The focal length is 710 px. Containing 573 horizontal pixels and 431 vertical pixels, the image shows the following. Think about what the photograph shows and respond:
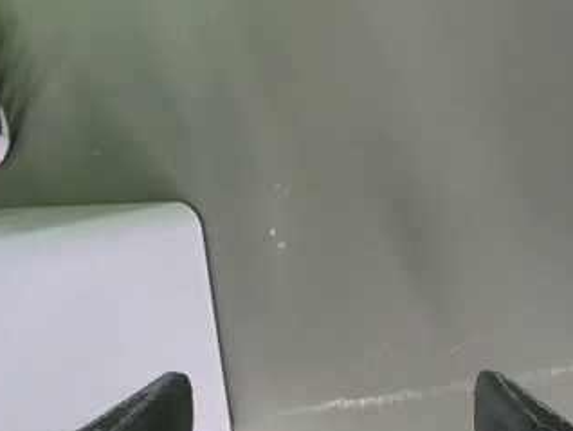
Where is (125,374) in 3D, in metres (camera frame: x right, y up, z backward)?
(-0.048, -0.047, -0.211)

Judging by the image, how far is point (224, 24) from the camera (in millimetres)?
228

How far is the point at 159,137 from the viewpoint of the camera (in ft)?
0.819

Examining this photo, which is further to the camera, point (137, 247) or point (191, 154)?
point (191, 154)

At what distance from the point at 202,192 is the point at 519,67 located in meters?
0.112

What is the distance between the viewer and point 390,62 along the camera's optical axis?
0.202 metres

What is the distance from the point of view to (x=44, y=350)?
18.6 centimetres

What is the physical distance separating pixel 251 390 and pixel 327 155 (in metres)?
0.089

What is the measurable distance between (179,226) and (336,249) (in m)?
0.053

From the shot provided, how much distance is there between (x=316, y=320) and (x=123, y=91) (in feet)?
0.340

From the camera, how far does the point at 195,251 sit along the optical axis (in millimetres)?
242

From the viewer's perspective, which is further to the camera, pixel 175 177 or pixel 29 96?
pixel 29 96

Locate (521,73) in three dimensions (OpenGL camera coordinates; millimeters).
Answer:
(61, 37, -183)

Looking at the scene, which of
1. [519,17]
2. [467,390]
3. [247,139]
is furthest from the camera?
[247,139]

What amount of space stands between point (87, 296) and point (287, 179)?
7.0 centimetres

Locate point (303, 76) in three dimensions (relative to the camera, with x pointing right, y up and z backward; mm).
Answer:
(6, 41, -217)

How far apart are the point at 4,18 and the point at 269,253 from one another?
137 mm

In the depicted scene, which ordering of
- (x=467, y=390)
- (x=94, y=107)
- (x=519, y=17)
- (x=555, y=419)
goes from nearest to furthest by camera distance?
(x=555, y=419)
(x=519, y=17)
(x=467, y=390)
(x=94, y=107)

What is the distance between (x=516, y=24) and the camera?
0.182m

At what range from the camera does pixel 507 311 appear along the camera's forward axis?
19.5cm

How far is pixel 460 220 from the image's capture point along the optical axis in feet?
0.649

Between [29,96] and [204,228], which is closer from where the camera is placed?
[204,228]

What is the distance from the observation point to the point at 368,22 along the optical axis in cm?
20.3
